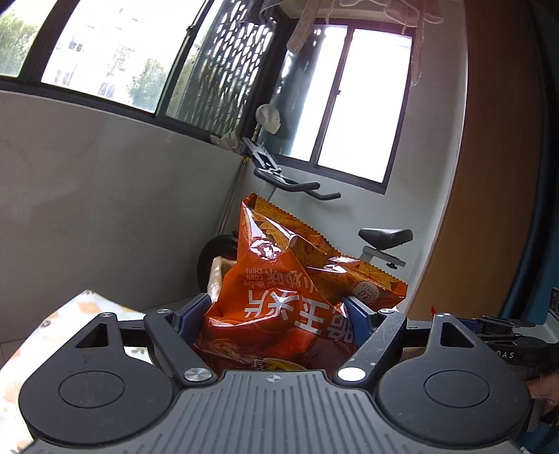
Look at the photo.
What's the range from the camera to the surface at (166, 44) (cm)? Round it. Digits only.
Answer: 100
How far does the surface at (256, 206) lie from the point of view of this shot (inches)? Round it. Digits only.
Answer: 6
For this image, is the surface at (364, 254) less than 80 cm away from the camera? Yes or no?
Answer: No
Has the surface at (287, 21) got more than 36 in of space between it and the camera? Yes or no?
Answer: Yes
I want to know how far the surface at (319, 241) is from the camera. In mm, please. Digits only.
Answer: 151
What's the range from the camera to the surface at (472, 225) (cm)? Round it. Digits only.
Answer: 61
